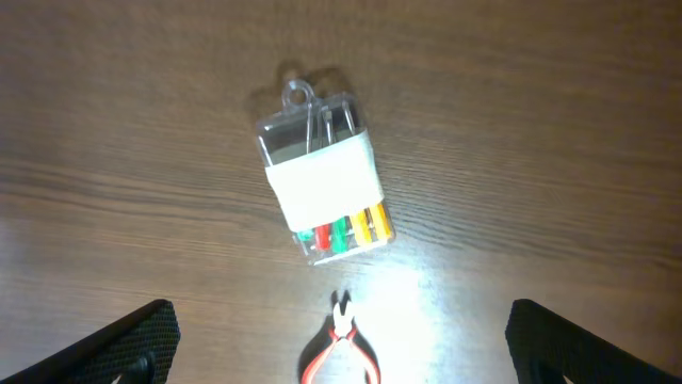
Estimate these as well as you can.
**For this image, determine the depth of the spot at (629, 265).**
around 299 mm

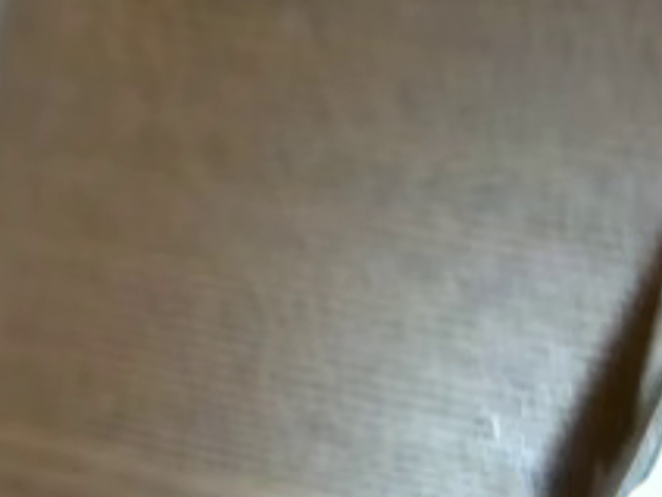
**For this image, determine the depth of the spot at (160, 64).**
around 142 mm

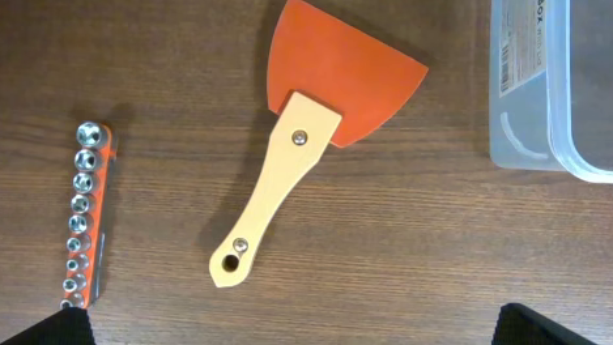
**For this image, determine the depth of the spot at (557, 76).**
around 176 mm

